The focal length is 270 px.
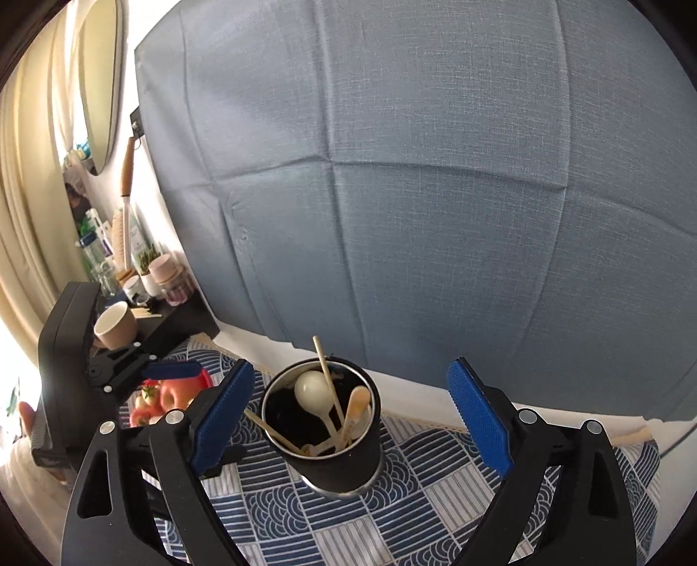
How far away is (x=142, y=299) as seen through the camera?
50.6 centimetres

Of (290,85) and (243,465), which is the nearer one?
(290,85)

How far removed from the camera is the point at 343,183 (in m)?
0.237

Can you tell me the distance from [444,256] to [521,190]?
95 mm

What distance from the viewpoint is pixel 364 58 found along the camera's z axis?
0.522 ft

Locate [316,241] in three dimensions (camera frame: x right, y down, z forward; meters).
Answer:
(-0.034, -0.053, 0.294)

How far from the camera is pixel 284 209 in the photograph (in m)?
0.286

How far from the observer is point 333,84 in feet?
0.601

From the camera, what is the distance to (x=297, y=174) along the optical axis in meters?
0.251

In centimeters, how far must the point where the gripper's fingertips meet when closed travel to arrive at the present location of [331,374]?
13.2

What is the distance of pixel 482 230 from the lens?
0.205 m

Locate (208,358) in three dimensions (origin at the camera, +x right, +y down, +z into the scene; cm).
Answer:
(-26.6, 13.3, 45.5)

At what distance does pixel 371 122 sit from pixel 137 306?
64.9 centimetres

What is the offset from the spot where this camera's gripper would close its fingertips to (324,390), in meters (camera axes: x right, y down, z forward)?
(-0.023, 0.061, 0.117)

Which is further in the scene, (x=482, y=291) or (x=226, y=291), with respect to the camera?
(x=226, y=291)

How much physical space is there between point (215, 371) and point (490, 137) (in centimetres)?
51.5

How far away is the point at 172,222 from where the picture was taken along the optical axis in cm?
43.1

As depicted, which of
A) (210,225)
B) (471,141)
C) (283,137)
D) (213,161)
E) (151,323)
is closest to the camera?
(471,141)

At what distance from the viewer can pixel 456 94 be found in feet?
0.493

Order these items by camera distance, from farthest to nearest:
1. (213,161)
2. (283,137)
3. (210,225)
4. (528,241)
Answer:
(210,225)
(213,161)
(283,137)
(528,241)

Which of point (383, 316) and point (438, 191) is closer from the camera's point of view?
point (438, 191)

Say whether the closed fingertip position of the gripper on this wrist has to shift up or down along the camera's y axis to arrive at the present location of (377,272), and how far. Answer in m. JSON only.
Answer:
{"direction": "up", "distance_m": 0.054}

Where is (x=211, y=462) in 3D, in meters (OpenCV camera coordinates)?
(-0.043, 0.054, 0.063)

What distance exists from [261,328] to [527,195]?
468mm

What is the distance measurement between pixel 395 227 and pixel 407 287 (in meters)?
0.068

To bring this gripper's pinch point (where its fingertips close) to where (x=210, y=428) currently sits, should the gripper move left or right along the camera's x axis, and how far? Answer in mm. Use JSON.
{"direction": "left", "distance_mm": 44}

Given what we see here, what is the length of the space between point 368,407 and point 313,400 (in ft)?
0.175
